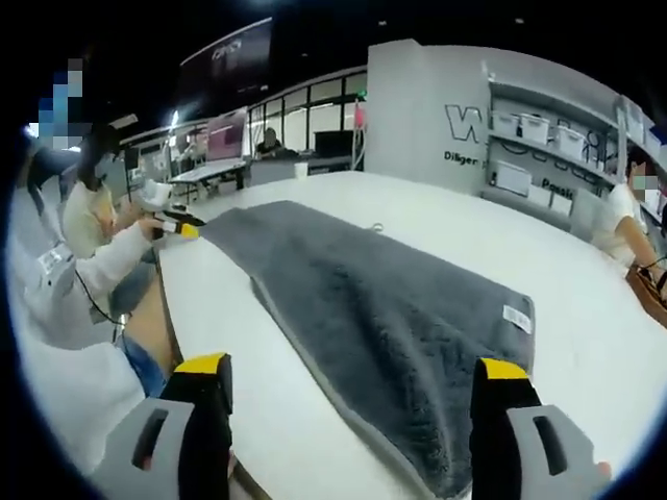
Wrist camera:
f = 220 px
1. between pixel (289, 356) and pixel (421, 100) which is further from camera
Pixel (421, 100)
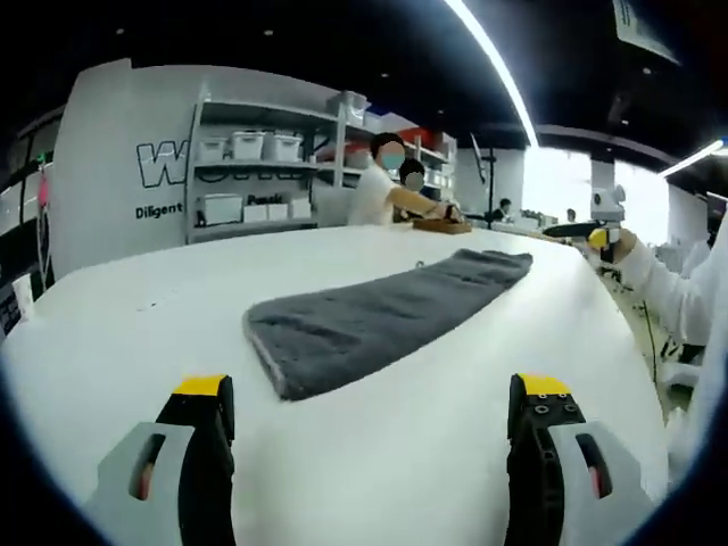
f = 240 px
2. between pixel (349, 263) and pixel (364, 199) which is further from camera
Pixel (364, 199)
